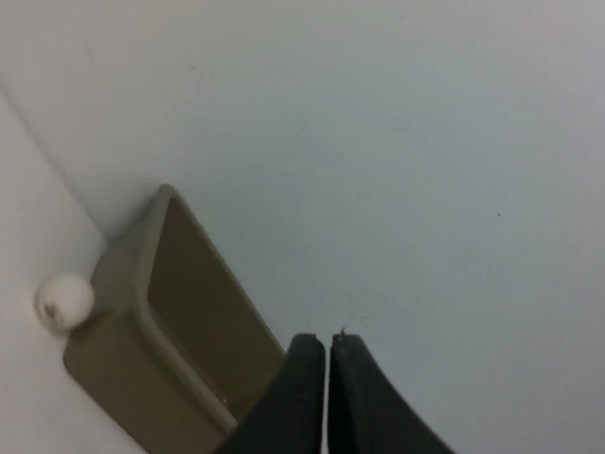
is the corner ball thinner than 2 cm across
Answer yes or no.
No.
Depth estimate for the bin, please. (in cm) No need to be exact.
41 cm.
